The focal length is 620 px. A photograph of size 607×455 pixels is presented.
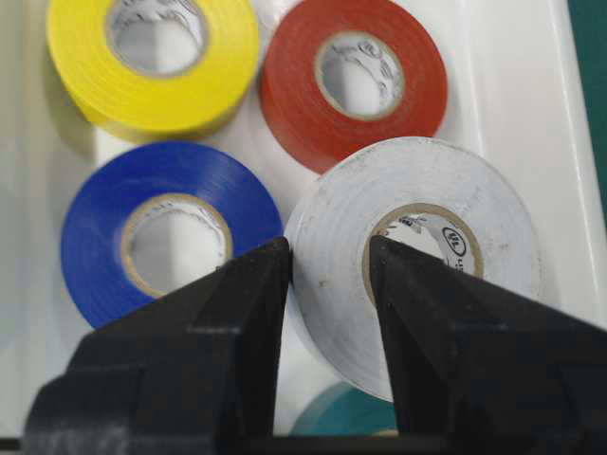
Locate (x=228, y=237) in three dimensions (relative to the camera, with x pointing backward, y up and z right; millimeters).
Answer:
(-213, 0, -25)

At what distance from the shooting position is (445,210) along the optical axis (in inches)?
6.63

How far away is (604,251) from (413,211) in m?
0.135

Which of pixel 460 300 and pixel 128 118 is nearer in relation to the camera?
pixel 460 300

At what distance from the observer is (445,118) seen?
0.266 m

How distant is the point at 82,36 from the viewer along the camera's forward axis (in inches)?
8.32

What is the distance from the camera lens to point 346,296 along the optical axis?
0.521ft

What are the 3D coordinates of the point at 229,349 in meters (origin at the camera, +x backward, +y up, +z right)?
(-0.087, -0.016, -0.010)

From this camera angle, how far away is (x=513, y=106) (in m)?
0.264

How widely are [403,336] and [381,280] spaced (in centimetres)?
1.8

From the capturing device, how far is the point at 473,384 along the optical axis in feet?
0.269

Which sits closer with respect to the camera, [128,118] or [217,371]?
[217,371]

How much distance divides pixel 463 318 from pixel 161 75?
0.159 meters

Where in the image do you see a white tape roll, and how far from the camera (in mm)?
[455,181], 170 mm

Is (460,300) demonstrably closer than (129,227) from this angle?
Yes

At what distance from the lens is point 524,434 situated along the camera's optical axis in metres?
0.077

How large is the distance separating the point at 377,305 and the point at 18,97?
14.7 cm

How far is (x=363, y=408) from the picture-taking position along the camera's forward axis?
0.711 feet
